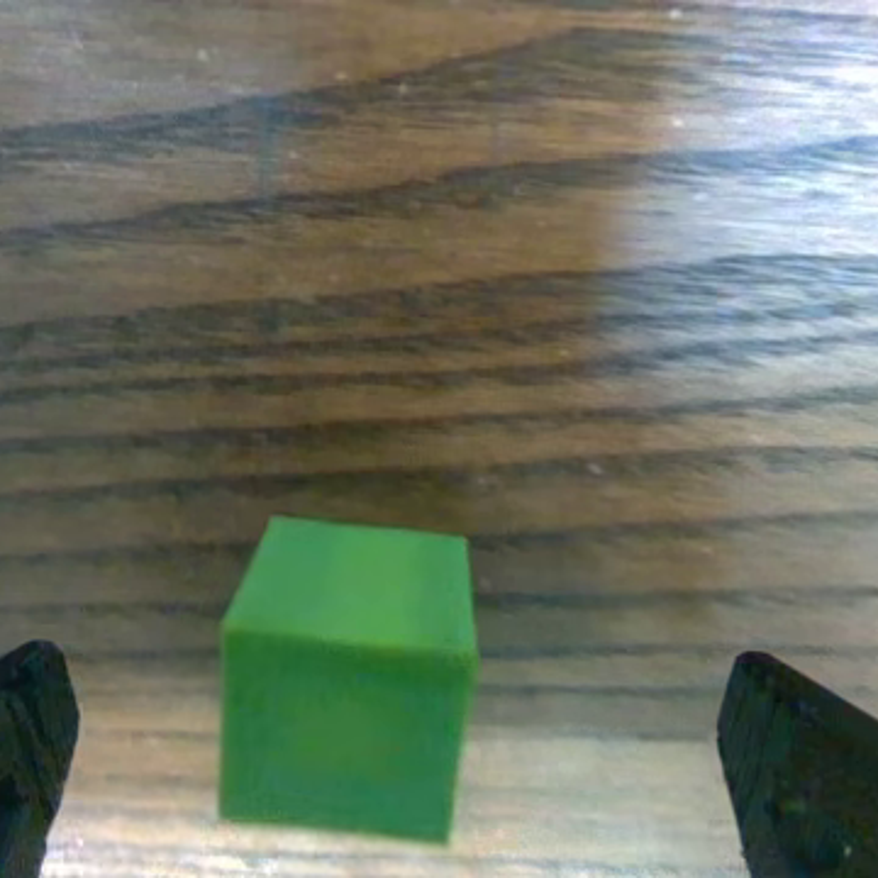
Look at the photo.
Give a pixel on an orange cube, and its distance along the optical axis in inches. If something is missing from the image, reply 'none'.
none

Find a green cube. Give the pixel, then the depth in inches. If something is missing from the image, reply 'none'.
(345, 676), 3.2 inches

